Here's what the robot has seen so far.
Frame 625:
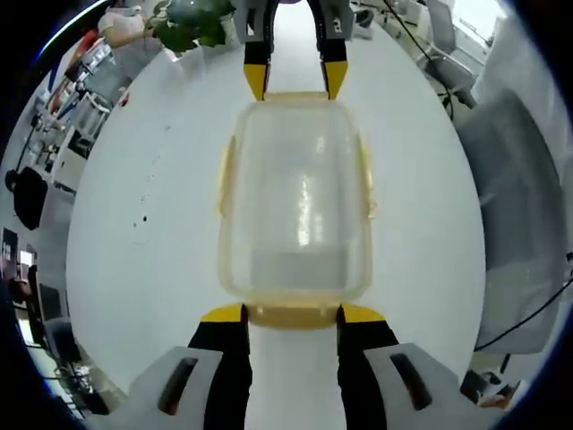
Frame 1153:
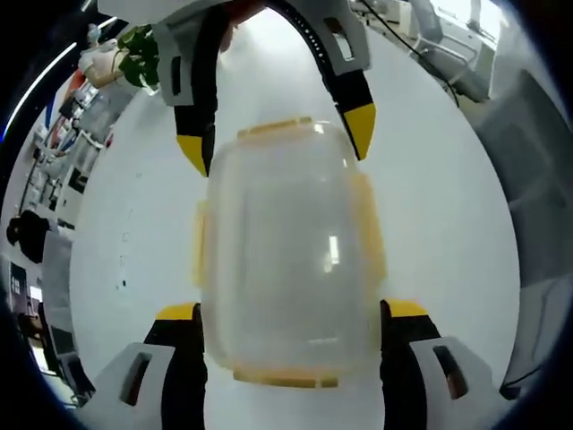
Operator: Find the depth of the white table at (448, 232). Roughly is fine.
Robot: ~6 inches
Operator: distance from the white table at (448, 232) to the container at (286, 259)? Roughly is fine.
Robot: ~7 inches
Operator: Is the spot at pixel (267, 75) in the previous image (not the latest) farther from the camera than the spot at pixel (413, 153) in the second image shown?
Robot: No
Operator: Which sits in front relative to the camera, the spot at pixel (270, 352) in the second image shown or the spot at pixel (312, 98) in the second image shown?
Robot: The spot at pixel (270, 352) in the second image shown
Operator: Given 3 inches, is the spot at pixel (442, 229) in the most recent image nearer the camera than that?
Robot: No
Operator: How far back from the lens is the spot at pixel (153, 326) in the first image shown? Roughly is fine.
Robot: ~8 inches
